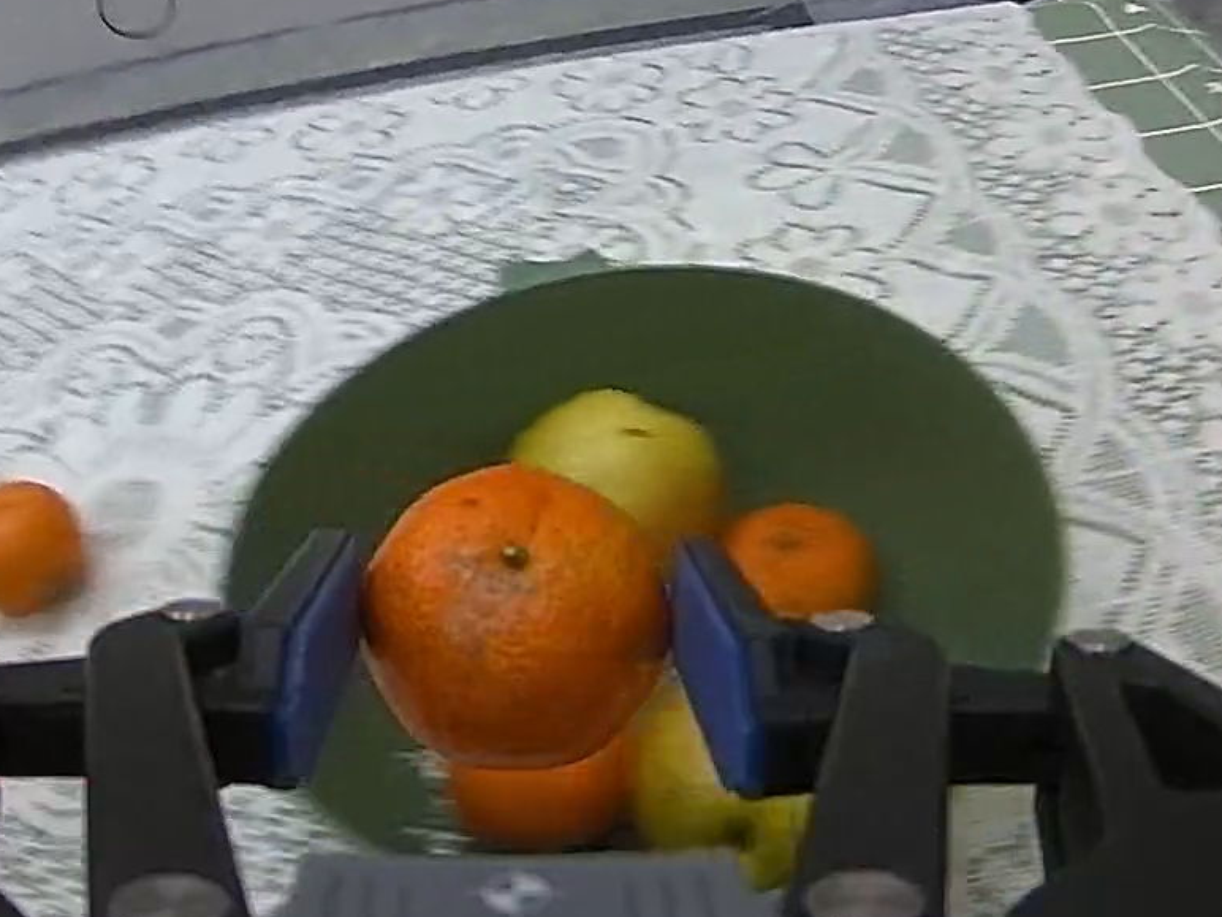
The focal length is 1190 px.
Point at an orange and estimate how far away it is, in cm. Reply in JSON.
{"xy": [515, 620], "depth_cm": 13.5}
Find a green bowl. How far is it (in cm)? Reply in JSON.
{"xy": [822, 399], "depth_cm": 33.3}
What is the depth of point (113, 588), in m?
0.386
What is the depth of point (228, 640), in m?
0.111
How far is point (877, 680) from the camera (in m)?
0.091
